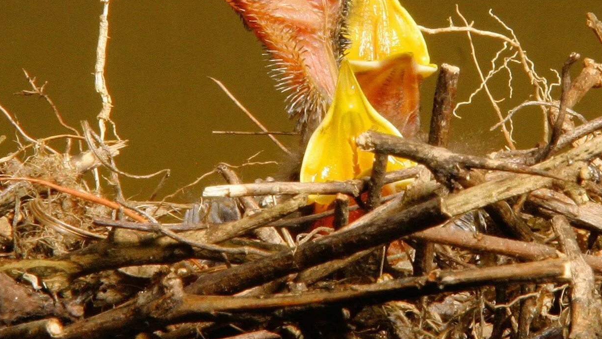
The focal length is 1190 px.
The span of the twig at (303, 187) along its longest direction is 1.8 inches.
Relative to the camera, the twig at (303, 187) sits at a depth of 9.4 inches.
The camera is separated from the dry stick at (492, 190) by 9.1 inches.
